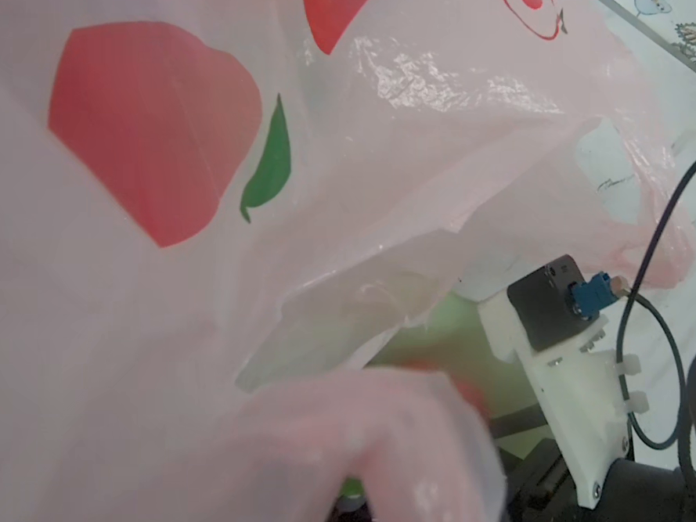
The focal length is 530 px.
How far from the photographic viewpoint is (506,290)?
8.81 inches

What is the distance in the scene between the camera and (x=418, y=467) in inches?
3.44

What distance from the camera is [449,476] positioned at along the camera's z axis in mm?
86

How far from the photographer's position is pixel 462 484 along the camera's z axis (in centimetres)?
8.5

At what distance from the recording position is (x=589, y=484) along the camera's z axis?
220mm

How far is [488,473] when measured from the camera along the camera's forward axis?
0.086m

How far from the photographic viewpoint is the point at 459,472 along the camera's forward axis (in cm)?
8.7

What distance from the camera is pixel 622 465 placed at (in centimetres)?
22.7
